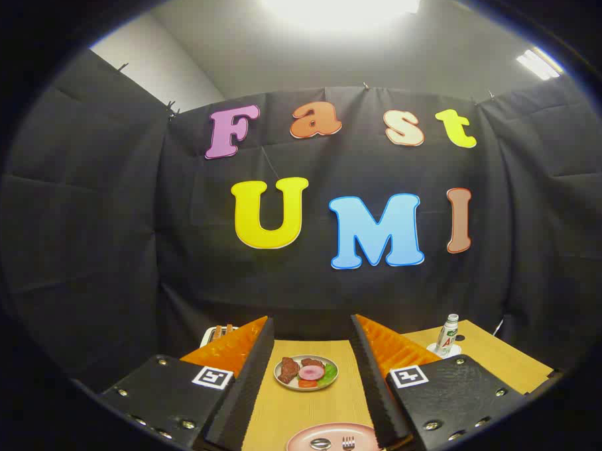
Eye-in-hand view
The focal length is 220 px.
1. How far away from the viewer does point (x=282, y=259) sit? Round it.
81cm
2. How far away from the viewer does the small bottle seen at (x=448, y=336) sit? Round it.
51cm
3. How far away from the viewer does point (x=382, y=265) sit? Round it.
78cm
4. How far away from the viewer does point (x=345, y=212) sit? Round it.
79cm
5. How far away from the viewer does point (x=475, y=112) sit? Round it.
74cm
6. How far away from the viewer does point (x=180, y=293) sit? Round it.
85cm
